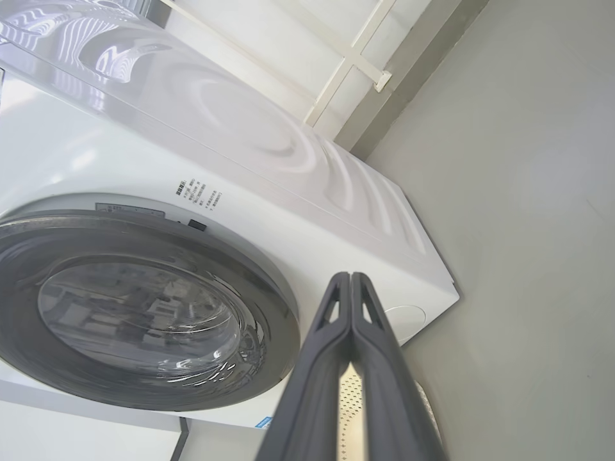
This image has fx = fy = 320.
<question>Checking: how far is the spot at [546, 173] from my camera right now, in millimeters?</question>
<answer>About 438 millimeters.</answer>
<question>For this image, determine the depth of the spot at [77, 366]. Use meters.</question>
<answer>About 0.54 meters.</answer>
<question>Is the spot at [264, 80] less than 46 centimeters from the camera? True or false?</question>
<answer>False.</answer>
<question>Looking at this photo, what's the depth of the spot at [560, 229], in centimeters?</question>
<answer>About 39 centimeters.</answer>
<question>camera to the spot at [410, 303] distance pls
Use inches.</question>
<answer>About 19 inches.</answer>
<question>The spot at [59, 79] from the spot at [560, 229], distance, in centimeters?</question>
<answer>About 60 centimeters.</answer>
